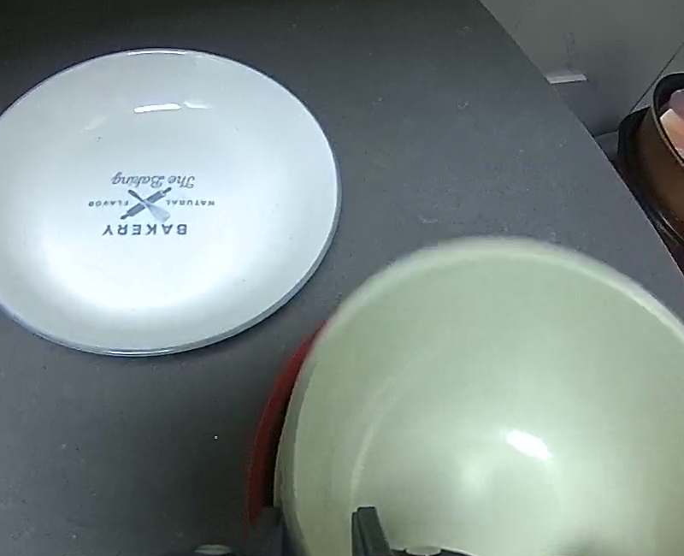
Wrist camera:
which one is more distant the spot at <269, 222> or the spot at <21, 487> The spot at <269, 222>.
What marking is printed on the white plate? It has a small dark logo with crossed baking tools and words including "BAKERY".
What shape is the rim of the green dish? Round
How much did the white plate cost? Can't tell from the photo
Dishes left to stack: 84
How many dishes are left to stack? 84 dishes
